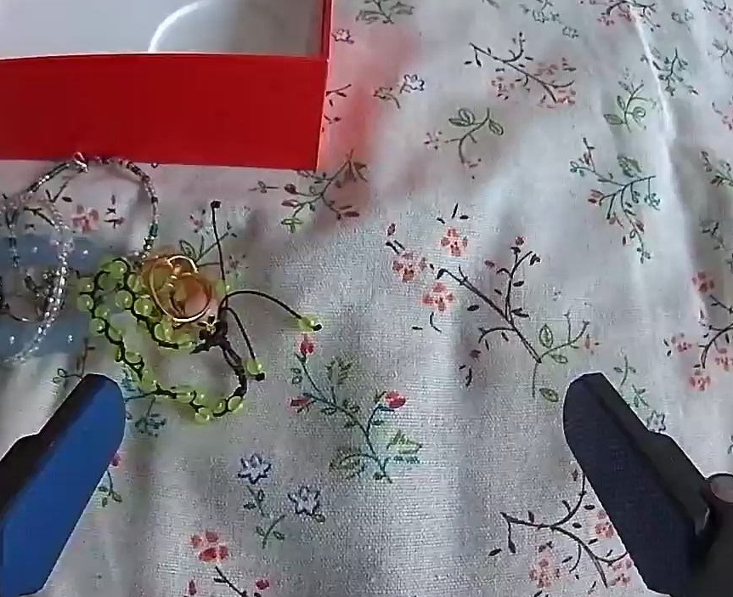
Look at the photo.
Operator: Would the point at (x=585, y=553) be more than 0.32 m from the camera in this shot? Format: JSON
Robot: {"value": false}
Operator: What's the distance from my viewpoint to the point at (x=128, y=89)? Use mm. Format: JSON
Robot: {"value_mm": 148}
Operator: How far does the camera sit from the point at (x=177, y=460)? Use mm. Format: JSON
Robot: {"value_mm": 151}
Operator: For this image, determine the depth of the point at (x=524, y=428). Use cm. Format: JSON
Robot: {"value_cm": 16.3}
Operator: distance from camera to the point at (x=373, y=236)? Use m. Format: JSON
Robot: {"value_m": 0.178}
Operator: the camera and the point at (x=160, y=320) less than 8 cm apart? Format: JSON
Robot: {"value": false}
